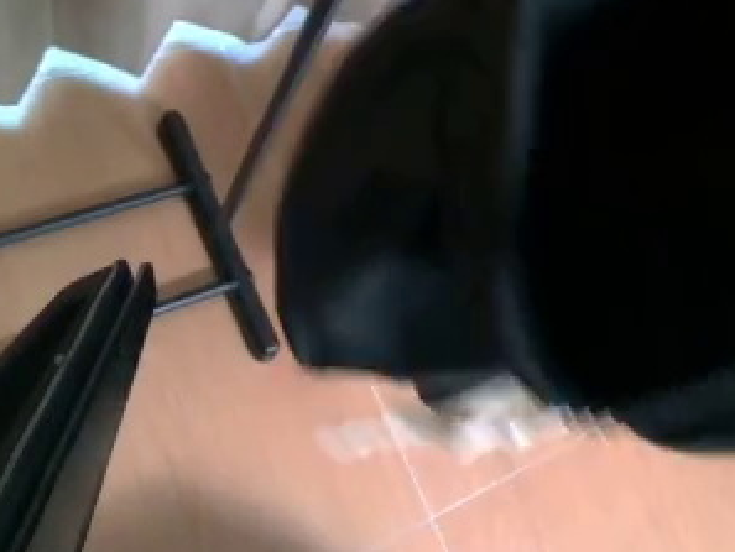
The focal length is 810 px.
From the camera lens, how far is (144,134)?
127.8cm

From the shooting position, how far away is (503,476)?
1302 mm

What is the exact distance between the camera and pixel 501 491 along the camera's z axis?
1292 mm

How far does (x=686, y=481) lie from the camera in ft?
4.643

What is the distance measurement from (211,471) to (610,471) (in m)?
0.688

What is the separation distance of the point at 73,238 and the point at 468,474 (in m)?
0.710

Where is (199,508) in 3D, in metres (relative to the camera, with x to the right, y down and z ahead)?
(-0.236, 0.327, 1.121)

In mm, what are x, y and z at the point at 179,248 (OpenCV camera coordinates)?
(-287, -42, 1239)

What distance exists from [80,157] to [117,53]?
200 mm

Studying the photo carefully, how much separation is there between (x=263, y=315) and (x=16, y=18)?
51.0 centimetres

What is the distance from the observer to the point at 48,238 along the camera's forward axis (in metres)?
1.175

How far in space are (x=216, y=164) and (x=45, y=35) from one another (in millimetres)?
342

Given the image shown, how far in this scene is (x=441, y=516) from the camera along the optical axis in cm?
124.3

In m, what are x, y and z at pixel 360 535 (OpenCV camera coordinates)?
(-0.010, 0.390, 1.189)

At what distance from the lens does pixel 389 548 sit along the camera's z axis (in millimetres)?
1199

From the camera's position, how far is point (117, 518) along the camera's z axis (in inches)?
42.39

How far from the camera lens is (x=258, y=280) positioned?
1250mm
